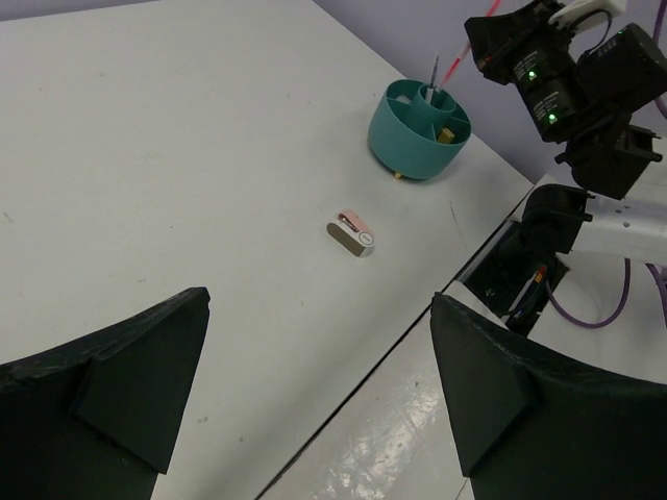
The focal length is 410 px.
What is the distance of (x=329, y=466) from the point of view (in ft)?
1.30

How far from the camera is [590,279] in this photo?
68.5cm

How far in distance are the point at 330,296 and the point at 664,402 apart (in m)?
0.46

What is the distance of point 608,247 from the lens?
19.77 inches

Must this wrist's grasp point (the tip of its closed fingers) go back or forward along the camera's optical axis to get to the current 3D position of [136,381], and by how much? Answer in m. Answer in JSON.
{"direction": "back", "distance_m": 0.052}

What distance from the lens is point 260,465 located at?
0.38 metres

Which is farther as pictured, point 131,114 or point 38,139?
point 131,114

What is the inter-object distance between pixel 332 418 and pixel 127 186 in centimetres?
35.9

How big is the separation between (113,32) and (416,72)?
57.6 centimetres

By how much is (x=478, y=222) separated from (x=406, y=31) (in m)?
0.45

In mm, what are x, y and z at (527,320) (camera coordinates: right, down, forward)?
(282, 96, 591)

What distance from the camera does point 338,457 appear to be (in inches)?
15.83

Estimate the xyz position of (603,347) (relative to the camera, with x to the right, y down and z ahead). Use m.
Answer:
(0.406, 0.141, 0.609)

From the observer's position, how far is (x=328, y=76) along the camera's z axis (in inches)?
29.76

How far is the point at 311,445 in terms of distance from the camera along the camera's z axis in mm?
401

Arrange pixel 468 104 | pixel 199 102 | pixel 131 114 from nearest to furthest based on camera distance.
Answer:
pixel 131 114
pixel 199 102
pixel 468 104

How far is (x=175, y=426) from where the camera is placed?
12.2 cm

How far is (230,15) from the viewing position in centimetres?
76.1

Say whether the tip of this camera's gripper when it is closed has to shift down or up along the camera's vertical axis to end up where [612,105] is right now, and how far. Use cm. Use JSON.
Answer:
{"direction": "up", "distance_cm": 16.4}

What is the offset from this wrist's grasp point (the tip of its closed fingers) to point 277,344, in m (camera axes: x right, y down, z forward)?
(-0.055, 0.082, 0.296)

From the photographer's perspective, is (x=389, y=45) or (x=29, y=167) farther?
(x=389, y=45)

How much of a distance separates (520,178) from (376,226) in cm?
36.9

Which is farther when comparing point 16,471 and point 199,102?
point 199,102

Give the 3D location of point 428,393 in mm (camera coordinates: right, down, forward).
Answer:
(110, 161, 472)

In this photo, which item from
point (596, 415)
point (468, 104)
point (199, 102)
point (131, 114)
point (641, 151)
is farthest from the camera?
point (468, 104)

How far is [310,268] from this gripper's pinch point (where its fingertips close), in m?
0.36

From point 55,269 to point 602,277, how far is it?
0.80m
